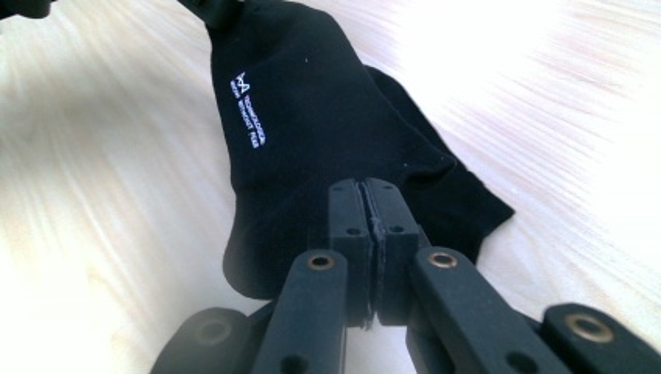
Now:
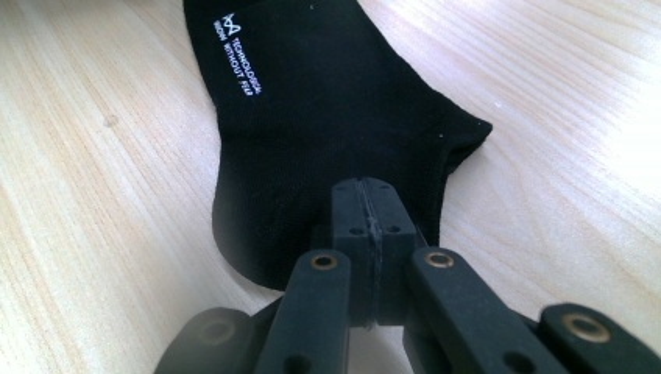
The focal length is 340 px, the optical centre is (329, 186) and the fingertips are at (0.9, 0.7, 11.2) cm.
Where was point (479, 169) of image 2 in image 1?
[505, 241]
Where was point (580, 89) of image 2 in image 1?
[578, 176]
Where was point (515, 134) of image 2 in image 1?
[530, 214]
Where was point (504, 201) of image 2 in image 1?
[526, 267]
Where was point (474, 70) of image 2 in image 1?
[495, 164]
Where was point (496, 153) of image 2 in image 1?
[517, 230]
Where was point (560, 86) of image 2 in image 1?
[562, 173]
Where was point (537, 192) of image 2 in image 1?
[550, 259]
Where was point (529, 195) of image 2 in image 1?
[545, 262]
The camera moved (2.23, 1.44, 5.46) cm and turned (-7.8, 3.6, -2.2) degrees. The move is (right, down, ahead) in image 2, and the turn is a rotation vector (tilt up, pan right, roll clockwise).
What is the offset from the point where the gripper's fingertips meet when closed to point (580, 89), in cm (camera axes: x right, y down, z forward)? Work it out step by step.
Same point in image 1: (578, 176)
Lens distortion: small
Without the rotation = (578, 176) rotated by (7.8, -3.6, 2.2) degrees = (550, 140)
Shift in y = 140 − 89 = 51 px
Pixels from centre = 140 − 186 = -46 px
Depth = (focal length × move down − pixels from centre × move ahead) ÷ shift = (340 × 1.44 − (-46) × 5.46) ÷ 51 = (489.6 − (-251.16)) ÷ 51 = 740.76 ÷ 51 = 14.5 cm
Right of the camera = (x − centre x) × depth ÷ focal length = (580 − 329) × 14.5 ÷ 340 = 10.7 cm
Down from the camera = (y − centre y) × depth ÷ focal length = (89 − 186) × 14.5 ÷ 340 = -4.1 cm
Offset = (right, down, depth) − fingertips = (10.7, -4.1, 14.5) − (0.9, 0.7, 11.2) = (9.8, -4.8, 3.3) cm
Between the fingers? no
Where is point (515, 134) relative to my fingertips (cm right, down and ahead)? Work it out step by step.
Same point in image 1: (530, 214)
Lens distortion: small
Without the rotation = (530, 214) rotated by (7.8, -3.6, 2.2) degrees = (501, 174)
Shift in y = 174 − 134 = 40 px
Pixels from centre = 174 − 186 = -12 px
Depth = (focal length × move down − pixels from centre × move ahead) ÷ shift = (340 × 1.44 − (-12) × 5.46) ÷ 40 = (489.6 − (-65.52)) ÷ 40 = 555.12 ÷ 40 = 13.9 cm
Right of the camera = (x − centre x) × depth ÷ focal length = (515 − 329) × 13.9 ÷ 340 = 7.6 cm
Down from the camera = (y − centre y) × depth ÷ focal length = (134 − 186) × 13.9 ÷ 340 = -2.1 cm
Offset = (right, down, depth) − fingertips = (7.6, -2.1, 13.9) − (0.9, 0.7, 11.2) = (6.7, -2.8, 2.7) cm
Between the fingers? no
